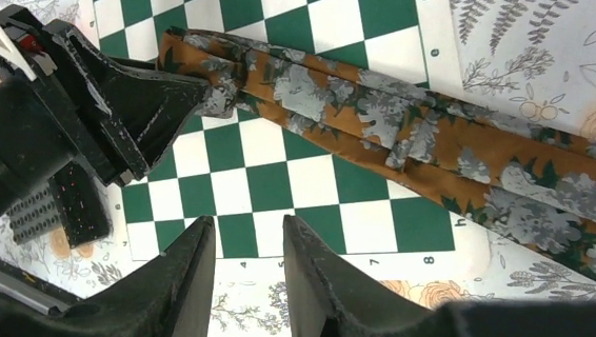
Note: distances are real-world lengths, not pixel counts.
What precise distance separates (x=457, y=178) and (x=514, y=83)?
0.216 ft

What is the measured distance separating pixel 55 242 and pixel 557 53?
49.5cm

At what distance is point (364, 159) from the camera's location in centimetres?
31.0

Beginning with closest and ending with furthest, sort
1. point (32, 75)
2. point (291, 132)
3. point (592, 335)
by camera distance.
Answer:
point (592, 335) → point (32, 75) → point (291, 132)

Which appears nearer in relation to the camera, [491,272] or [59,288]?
[491,272]

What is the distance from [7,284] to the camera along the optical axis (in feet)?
1.721

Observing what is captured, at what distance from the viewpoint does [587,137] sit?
0.273m

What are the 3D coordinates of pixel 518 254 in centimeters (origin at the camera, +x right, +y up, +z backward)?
(13.4, -5.3, -29.2)

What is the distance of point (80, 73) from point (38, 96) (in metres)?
0.023

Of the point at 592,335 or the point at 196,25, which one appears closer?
the point at 592,335

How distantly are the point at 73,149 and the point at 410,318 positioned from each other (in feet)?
0.739

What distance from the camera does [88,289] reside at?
1.535 ft

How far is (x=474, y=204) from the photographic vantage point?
0.927ft

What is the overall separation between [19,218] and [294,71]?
1.225ft

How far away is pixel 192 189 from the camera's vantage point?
39.6 centimetres

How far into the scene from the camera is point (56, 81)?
21.8 centimetres

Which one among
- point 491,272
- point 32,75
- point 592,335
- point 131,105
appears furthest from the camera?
point 491,272

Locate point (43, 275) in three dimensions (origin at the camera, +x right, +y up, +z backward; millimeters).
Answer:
(-298, -126, -503)

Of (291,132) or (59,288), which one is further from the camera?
(59,288)

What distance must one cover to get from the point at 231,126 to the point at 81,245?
0.766 feet

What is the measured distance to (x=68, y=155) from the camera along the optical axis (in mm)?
242

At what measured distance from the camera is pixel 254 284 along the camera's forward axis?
1.234 feet

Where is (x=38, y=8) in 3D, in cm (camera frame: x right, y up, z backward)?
(-28.6, 17.6, -47.2)
